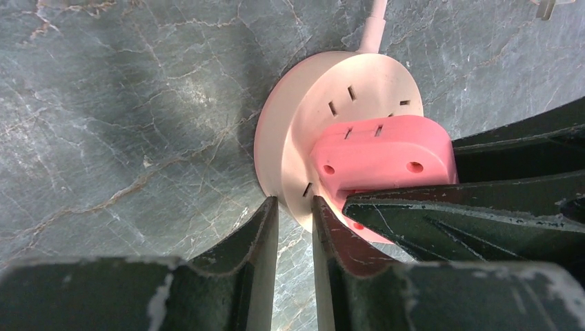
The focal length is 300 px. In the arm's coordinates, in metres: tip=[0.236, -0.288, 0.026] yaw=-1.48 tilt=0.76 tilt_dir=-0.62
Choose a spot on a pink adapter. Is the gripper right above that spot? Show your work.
Pink adapter: pixel (346, 89)
Going straight down, the gripper lands at: (293, 203)
Error right in the image ≈ 0.025 m
Error up in the image ≈ 0.055 m
Image right, in the arm's axes = (cos(yaw), sin(yaw)) = (cos(-1.48), sin(-1.48)) = (0.091, -0.996)
Image up, in the arm's axes = (-sin(yaw), cos(yaw)) = (0.996, 0.091)
Move = error right × image right + error up × image up = 0.025 × (0.091, -0.996) + 0.055 × (0.996, 0.091) = (0.057, -0.020) m
Goal = tip + move = (0.236, -0.288) + (0.057, -0.020) = (0.293, -0.308) m
Length of the move = √(0.057² + (-0.020)²) = 0.060 m
Lined up (within 0.02 m)? 0.060 ≥ 0.02, so no
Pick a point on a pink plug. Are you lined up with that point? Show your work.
Pink plug: pixel (384, 153)
Going straight down, the gripper lands at: (293, 203)
Error right in the image ≈ 0.011 m
Error up in the image ≈ 0.035 m
Image right, in the arm's axes = (cos(yaw), sin(yaw)) = (cos(-1.48), sin(-1.48)) = (0.091, -0.996)
Image up, in the arm's axes = (-sin(yaw), cos(yaw)) = (0.996, 0.091)
Move = error right × image right + error up × image up = 0.011 × (0.091, -0.996) + 0.035 × (0.996, 0.091) = (0.036, -0.008) m
Goal = tip + move = (0.236, -0.288) + (0.036, -0.008) = (0.272, -0.296) m
Length of the move = √(0.036² + (-0.008)²) = 0.037 m
Lined up (within 0.02 m)? 0.037 ≥ 0.02, so no
